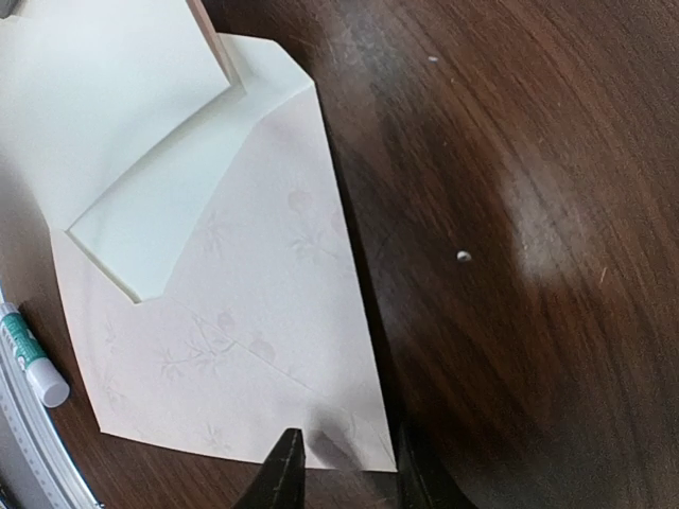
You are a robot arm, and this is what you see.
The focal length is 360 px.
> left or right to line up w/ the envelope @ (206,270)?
left
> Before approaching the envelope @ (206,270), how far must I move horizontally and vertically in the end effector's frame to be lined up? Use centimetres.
4.7 to the left, 3.7 up
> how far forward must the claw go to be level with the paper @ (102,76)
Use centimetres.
5.1
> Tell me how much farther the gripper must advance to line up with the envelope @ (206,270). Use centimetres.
3.7
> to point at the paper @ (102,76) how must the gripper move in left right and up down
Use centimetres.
8.8 to the left, 10.5 up
